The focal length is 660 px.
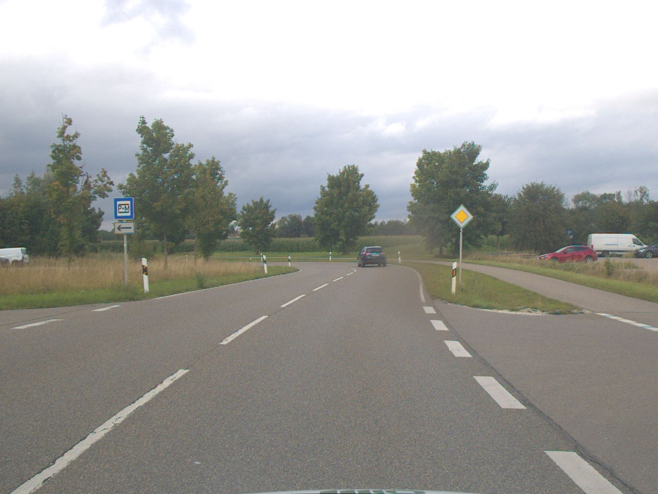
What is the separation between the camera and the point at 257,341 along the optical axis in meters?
10.2

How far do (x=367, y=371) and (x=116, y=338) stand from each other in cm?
431

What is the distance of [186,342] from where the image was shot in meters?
9.95

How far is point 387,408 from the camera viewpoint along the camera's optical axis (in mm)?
6249

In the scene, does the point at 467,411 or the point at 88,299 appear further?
the point at 88,299

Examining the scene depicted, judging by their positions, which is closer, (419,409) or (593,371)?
(419,409)

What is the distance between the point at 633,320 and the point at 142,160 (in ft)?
83.7

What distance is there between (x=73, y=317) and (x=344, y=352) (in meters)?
6.36

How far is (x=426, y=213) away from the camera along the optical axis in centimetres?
6592

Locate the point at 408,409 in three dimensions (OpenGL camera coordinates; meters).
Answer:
(0.74, -1.45, -6.20)

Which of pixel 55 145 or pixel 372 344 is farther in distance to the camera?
pixel 55 145

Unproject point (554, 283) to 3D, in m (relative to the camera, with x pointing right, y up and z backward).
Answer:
(9.30, -1.45, -27.20)

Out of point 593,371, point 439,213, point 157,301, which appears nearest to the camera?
point 593,371

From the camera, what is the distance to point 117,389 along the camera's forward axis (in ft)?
22.2

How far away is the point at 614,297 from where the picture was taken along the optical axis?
19.8 m

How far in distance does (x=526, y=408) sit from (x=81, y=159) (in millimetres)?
24621

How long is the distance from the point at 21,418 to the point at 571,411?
16.1 feet

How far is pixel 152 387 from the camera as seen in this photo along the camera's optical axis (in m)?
6.87

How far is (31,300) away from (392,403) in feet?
40.6

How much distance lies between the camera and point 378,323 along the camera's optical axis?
1273 cm

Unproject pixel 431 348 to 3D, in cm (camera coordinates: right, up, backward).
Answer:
(154, -146, -999)

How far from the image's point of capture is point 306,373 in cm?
775

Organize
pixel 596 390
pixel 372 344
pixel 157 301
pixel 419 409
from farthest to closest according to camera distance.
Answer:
pixel 157 301
pixel 372 344
pixel 596 390
pixel 419 409
